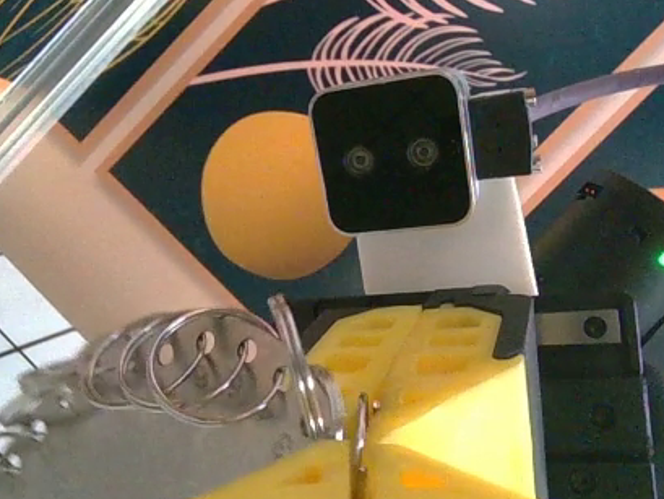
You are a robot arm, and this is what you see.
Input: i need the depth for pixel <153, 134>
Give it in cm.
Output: 69.0 cm or so.
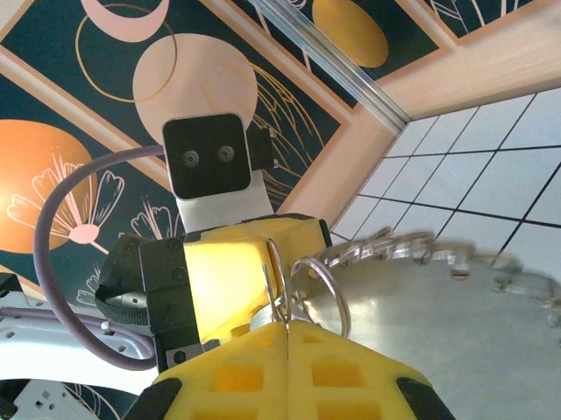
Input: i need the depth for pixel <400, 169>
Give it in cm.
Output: 66.5 cm or so.
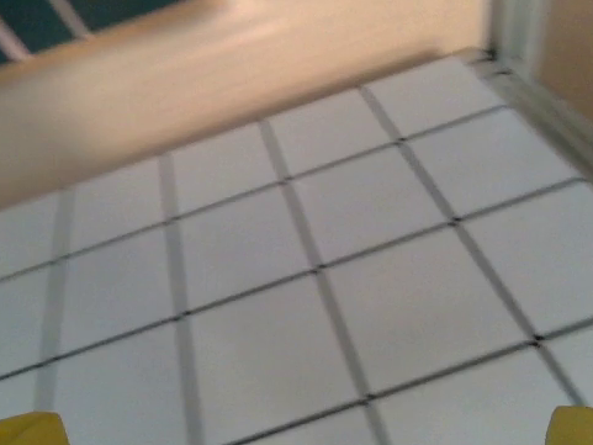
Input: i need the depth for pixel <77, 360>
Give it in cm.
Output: 32.6 cm or so.
